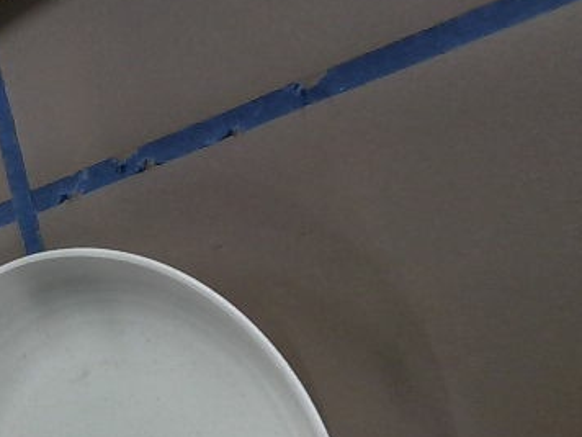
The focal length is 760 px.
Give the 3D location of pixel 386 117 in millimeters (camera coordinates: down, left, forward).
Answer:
(-35, -33, 263)

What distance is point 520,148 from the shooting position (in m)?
0.25

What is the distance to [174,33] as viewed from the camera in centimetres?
29.0

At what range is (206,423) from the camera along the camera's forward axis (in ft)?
0.91

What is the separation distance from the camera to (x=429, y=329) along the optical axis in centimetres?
25.7

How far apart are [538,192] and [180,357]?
0.14 m

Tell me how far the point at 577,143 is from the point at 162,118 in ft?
0.48

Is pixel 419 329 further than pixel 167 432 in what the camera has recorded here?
No

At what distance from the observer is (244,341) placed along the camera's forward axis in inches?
10.21

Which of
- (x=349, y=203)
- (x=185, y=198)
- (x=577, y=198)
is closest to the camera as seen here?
(x=577, y=198)

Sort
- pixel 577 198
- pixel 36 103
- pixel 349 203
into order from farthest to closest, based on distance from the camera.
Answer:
pixel 36 103 → pixel 349 203 → pixel 577 198

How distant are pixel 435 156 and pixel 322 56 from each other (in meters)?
0.05

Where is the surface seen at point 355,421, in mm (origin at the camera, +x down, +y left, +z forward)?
(70, -22, 265)

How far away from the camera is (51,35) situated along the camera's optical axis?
0.31 meters

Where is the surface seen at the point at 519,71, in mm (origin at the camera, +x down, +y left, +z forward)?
(-47, -73, 249)

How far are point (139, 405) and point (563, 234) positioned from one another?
163 mm

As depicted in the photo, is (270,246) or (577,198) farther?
(270,246)

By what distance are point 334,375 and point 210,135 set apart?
9.9cm

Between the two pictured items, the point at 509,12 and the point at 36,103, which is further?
the point at 36,103

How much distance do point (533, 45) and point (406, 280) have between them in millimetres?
86

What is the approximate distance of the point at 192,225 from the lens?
286mm

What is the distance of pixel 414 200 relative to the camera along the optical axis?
259mm

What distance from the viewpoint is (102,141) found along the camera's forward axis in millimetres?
299
